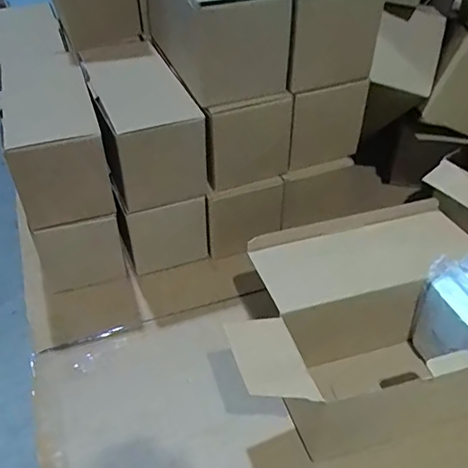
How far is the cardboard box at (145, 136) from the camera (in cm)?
58.3
